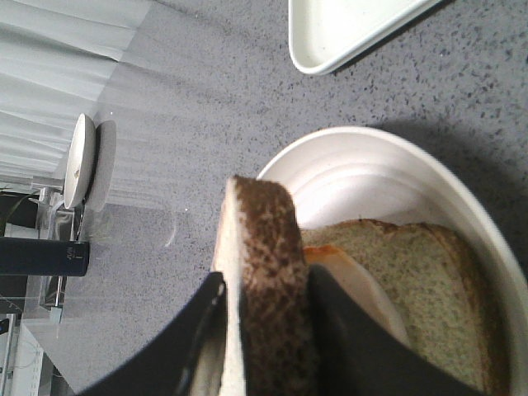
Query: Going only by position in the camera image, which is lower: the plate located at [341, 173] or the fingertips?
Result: the fingertips
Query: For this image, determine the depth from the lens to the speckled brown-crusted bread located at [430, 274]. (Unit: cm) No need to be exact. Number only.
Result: 14
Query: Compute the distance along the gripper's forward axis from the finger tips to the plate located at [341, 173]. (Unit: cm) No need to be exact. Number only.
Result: 9
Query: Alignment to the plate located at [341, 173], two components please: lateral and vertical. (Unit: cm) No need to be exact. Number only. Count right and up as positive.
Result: 4, 1
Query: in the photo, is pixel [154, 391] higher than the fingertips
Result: no
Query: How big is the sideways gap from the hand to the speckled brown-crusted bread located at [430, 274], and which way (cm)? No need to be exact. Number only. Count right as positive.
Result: 5
